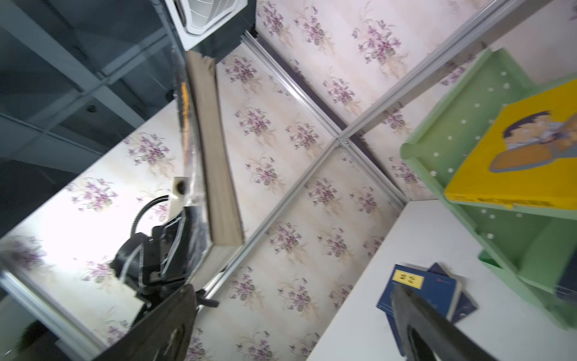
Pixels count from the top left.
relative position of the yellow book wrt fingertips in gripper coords right 221 mm, up 9 mm and forward 115 mm
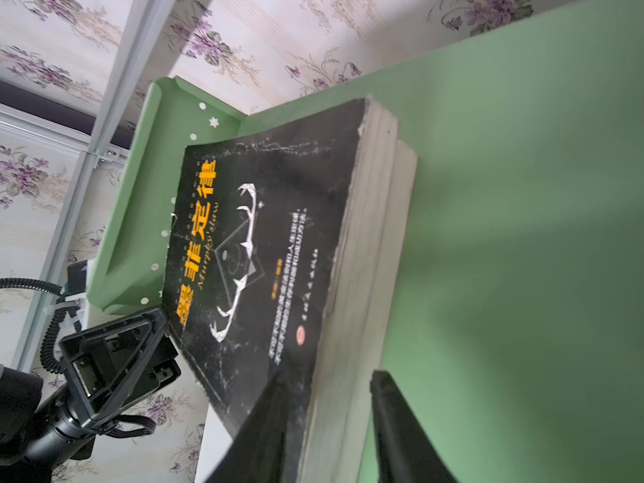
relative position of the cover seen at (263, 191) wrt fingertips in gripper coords left 31 mm, up 27 mm and forward 87 mm
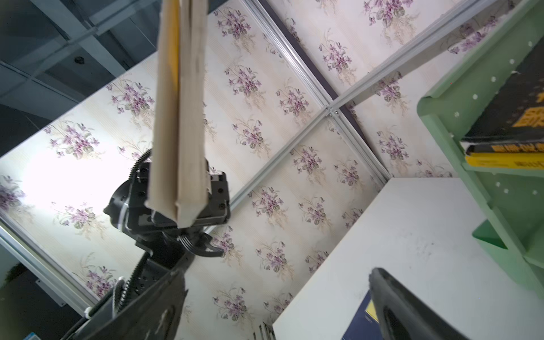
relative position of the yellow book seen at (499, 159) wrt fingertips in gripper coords right 215 mm, up 13 mm and forward 102 mm
